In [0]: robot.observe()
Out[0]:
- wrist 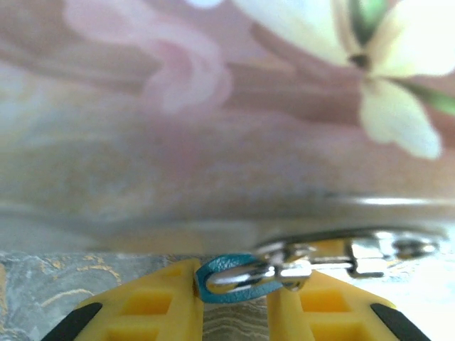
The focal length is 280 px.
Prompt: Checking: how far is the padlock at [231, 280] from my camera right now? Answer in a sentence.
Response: The padlock at [231, 280] appears at a camera distance of 0.064 m.

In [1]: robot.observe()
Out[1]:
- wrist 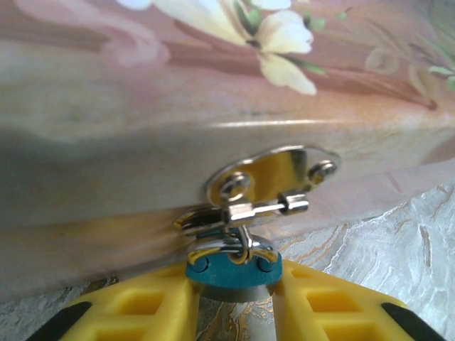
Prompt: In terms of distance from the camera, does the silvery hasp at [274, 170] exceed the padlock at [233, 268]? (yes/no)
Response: no

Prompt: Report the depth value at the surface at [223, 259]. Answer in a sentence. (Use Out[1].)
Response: Measured from the camera, the surface at [223, 259] is 0.074 m away.

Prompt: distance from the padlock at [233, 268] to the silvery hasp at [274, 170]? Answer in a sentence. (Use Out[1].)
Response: The silvery hasp at [274, 170] lies at a distance from the padlock at [233, 268] of about 0.033 m.

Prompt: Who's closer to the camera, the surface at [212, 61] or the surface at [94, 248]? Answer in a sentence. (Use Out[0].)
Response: Of the surface at [212, 61] and the surface at [94, 248], nearest the camera position is the surface at [94, 248].

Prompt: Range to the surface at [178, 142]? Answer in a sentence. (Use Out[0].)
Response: The surface at [178, 142] lies at roughly 0.113 m from the camera.

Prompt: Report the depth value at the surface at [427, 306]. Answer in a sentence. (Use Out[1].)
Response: The picture puts the surface at [427, 306] at a depth of 0.132 m.

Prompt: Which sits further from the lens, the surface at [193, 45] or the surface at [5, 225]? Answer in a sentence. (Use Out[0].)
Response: Of the surface at [5, 225] and the surface at [193, 45], the one farther from the camera is the surface at [193, 45].

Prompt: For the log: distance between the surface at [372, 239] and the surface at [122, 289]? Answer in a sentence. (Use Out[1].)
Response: The vector from the surface at [372, 239] to the surface at [122, 289] has a length of 0.123 m.

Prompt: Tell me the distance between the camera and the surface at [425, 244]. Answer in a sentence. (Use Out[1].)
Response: The estimated depth of the surface at [425, 244] from the camera is 0.152 m.

